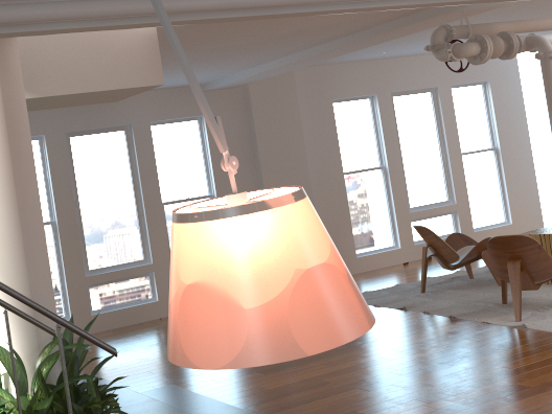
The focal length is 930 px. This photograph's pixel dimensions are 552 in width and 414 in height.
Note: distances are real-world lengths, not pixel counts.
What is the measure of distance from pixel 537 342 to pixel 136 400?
10.8ft

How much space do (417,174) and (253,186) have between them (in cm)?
268

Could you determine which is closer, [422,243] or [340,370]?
[340,370]

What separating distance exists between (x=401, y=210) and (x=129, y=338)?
461 cm

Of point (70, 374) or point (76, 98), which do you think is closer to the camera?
point (70, 374)

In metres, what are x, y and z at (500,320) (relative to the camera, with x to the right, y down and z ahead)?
(1.93, 0.97, 8.28)

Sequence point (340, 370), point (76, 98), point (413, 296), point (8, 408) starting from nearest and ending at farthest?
point (8, 408) < point (76, 98) < point (340, 370) < point (413, 296)

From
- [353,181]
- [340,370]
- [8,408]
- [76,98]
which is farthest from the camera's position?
[353,181]

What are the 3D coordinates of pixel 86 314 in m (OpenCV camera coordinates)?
(-2.17, 1.23, 10.58)

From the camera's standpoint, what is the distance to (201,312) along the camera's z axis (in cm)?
146

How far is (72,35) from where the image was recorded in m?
5.67

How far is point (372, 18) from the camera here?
768 centimetres

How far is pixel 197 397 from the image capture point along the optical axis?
6.38m

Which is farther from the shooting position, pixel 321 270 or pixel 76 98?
pixel 76 98

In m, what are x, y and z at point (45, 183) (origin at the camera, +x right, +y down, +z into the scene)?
(-2.64, -0.26, 10.47)

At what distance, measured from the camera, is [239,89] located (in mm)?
11686

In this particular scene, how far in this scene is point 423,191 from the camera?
1321cm

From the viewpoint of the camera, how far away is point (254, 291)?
1428 millimetres

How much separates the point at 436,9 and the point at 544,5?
2418mm

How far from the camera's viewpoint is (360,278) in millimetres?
12006

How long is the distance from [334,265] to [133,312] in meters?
9.60

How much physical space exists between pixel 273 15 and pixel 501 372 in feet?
12.2

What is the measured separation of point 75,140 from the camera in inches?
419
